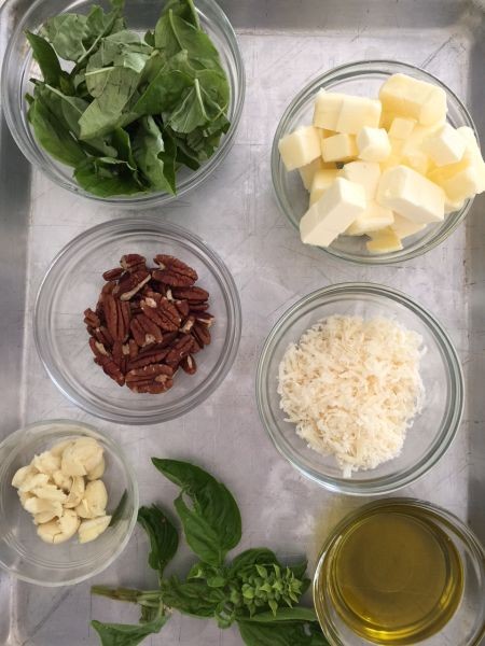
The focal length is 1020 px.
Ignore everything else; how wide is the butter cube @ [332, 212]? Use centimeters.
2.1 centimeters
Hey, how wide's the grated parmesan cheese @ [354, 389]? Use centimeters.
8.6 centimeters
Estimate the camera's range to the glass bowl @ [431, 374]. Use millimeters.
636 millimeters
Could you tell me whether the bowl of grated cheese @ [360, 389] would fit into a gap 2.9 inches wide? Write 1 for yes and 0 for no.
0
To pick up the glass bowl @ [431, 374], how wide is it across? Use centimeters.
13.2 centimeters
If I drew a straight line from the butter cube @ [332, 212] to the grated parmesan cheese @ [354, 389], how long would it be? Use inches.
4.3 inches
